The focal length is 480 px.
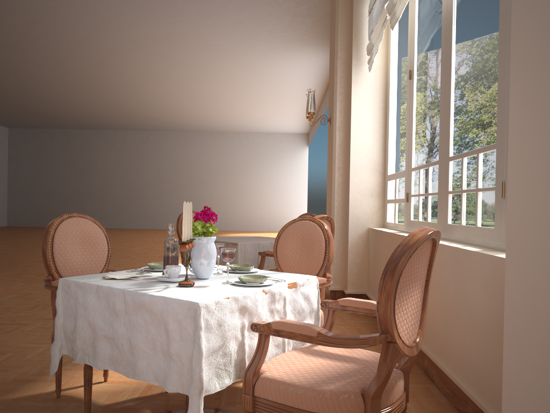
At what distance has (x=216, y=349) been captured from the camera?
5.15 ft

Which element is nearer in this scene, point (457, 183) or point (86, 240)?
point (86, 240)

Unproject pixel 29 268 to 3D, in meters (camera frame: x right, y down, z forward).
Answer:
(-3.66, 0.84, 7.10)

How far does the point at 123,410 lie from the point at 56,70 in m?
10.5

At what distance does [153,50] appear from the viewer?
9336 millimetres

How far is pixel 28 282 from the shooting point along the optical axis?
5.86 m

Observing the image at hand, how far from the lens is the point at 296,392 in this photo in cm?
148

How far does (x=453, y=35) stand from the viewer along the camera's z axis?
2940mm

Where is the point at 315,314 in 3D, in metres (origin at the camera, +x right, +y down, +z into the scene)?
(0.18, 0.45, 2.11)

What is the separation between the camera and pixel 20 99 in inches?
552

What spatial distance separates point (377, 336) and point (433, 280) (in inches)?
58.8

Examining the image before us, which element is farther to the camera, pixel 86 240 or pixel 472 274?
pixel 86 240

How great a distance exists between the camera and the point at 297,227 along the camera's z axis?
2.81 metres

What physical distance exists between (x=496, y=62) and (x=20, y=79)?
39.8 feet

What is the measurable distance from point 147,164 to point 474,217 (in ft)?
59.2

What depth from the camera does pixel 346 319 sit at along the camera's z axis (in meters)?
4.24

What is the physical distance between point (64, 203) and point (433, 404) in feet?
63.9

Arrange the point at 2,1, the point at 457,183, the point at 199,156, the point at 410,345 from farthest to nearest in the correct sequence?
the point at 199,156 > the point at 2,1 > the point at 457,183 > the point at 410,345

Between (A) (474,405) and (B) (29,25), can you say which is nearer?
(A) (474,405)

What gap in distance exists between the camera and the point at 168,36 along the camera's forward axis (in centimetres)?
852

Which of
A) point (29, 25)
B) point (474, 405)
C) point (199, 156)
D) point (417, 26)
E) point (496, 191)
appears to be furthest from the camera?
point (199, 156)

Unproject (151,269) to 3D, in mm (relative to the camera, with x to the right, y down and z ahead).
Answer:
(-575, 265, 2223)

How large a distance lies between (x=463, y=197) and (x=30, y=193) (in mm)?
20033
